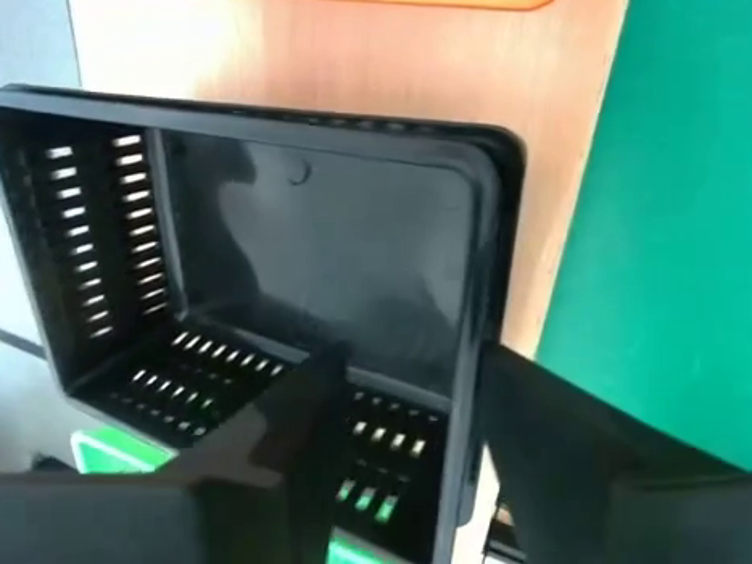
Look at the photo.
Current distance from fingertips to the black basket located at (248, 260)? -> 4.9 inches.
